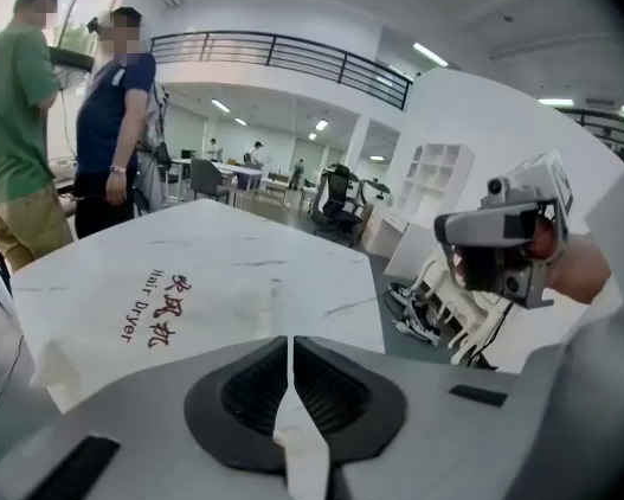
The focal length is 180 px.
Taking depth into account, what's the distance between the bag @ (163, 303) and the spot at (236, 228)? 0.344 m
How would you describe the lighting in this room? Bright indoor lighting
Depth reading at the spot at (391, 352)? 1.221 m
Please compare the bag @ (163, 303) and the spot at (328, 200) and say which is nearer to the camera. the bag @ (163, 303)
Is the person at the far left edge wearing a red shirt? No, that person is wearing a green shirt.
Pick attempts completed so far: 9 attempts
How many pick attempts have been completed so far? So far, 9 attempts have been completed.
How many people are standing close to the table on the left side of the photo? Two people
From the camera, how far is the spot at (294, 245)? 0.543 m
